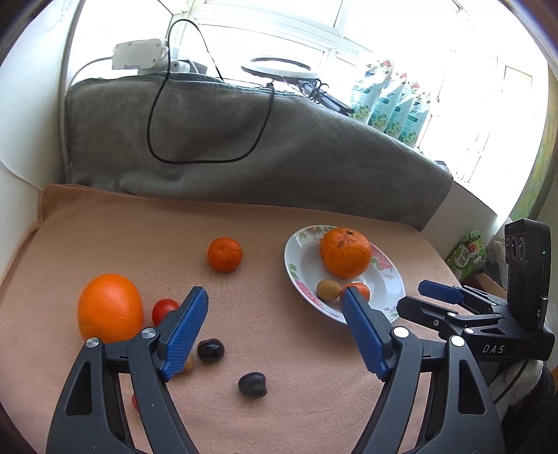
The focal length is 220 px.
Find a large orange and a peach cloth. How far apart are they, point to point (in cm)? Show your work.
Large orange: at (345, 251), depth ≈ 25.4 cm
Peach cloth: at (318, 404), depth ≈ 14.5 cm
Gap in the image plane ≈ 14.0 cm
Depth gap = 25.4 − 14.5 = 10.9 cm
Total distance = √(gap in the image plane² + depth gap²) = √(14.0² + 10.9²) = 17.7 cm
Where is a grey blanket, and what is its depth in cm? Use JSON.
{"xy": [314, 158], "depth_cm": 30.5}
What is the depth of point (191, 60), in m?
0.240
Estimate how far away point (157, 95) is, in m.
0.198
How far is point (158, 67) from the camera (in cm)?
19.6
